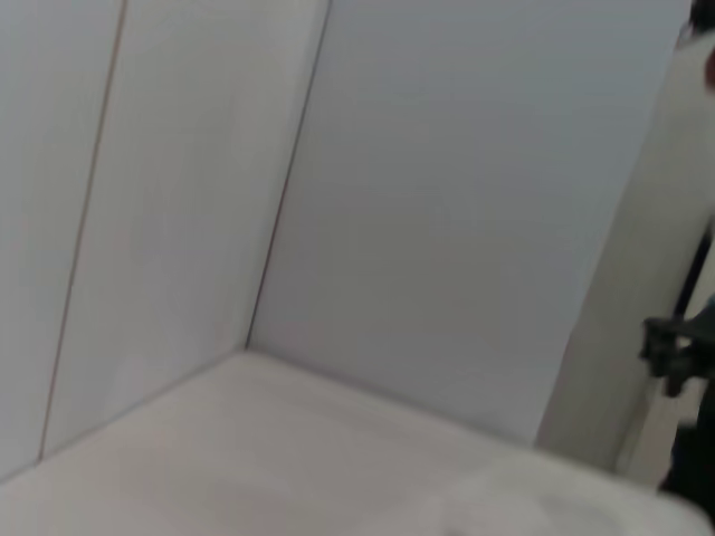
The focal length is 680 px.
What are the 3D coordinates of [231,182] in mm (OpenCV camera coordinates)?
(-117, -87, 670)

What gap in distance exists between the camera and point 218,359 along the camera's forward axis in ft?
2.67

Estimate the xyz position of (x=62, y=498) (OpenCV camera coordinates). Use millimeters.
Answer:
(-211, 167, 505)

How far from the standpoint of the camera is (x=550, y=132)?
71.9cm

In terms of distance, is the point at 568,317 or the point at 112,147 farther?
the point at 568,317

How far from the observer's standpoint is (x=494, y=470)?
727mm

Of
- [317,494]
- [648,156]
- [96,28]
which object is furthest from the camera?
[648,156]

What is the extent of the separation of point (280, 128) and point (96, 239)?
0.966 feet

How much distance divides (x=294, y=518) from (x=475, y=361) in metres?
0.34

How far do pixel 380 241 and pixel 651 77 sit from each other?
332mm

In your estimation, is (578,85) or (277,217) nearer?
(578,85)

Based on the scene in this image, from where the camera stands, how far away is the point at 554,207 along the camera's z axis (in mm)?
745

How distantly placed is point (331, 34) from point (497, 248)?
303 mm

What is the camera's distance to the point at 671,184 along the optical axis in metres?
1.59

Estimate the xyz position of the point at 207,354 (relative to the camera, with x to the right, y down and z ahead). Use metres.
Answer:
(-0.160, 0.094, 0.764)

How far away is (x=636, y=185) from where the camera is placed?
5.244ft

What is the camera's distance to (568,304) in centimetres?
77.5

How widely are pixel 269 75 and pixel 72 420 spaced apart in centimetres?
36.6

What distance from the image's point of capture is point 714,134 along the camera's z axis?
5.144ft

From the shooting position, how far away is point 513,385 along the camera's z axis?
31.96 inches

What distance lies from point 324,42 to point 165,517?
1.682ft

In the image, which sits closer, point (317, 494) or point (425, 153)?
point (317, 494)

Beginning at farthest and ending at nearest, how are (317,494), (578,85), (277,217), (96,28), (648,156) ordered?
1. (648,156)
2. (277,217)
3. (578,85)
4. (317,494)
5. (96,28)
